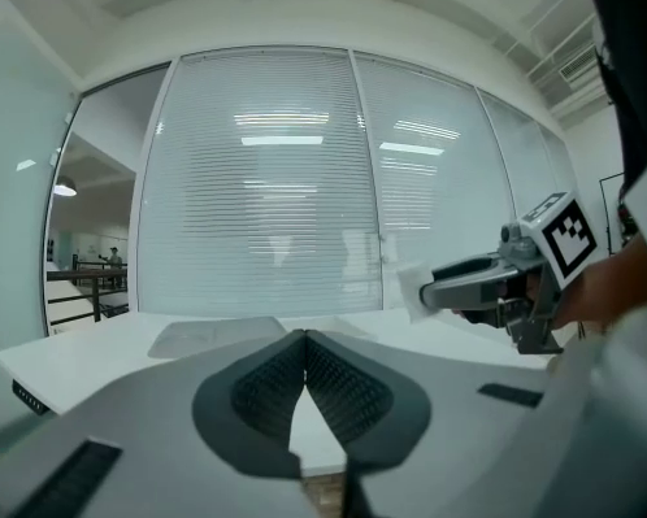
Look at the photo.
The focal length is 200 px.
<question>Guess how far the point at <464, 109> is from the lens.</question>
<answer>Maybe 39.1 inches.</answer>
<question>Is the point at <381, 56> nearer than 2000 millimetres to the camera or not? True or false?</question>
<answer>True.</answer>
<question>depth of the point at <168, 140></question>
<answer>Somewhere near 26.1 inches.</answer>
